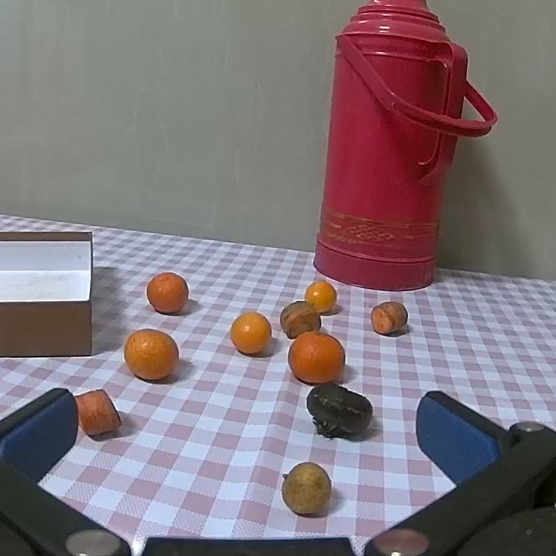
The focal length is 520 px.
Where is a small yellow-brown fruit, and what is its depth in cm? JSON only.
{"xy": [306, 489], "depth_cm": 24.0}
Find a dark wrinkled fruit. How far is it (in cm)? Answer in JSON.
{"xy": [341, 413], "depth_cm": 30.3}
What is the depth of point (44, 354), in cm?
38.5
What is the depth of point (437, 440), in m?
0.118
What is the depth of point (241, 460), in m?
0.289
